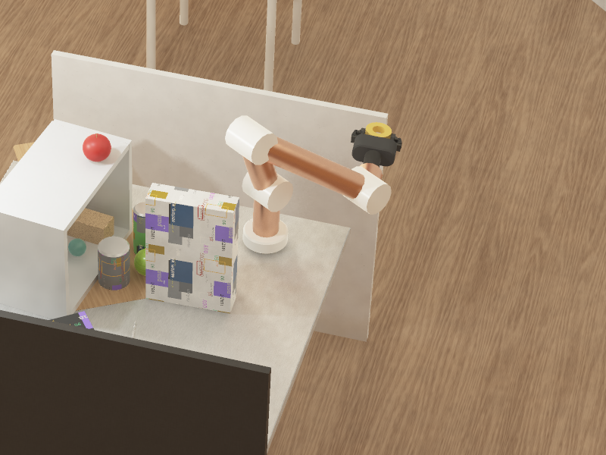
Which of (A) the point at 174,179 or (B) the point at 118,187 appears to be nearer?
(B) the point at 118,187

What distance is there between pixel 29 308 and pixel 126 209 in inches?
14.26

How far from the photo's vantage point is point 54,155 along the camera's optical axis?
484.1cm

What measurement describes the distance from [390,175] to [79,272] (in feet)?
5.446

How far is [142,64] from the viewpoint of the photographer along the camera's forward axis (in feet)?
22.129

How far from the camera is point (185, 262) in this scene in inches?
188.57

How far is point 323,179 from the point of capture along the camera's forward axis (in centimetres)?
490.0

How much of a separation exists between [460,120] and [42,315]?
2.145 m

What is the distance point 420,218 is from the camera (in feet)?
20.361

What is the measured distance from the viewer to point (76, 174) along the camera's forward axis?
4.792 metres

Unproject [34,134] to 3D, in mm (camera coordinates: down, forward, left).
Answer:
(-285, 6434, 824)

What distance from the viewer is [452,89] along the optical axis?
6.721 meters

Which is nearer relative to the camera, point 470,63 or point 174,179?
point 174,179

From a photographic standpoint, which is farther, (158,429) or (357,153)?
(357,153)

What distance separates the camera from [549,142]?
256.96 inches

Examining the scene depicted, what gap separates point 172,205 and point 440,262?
1536mm

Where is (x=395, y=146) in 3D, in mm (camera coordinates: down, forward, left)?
(-197, 5123, -227)
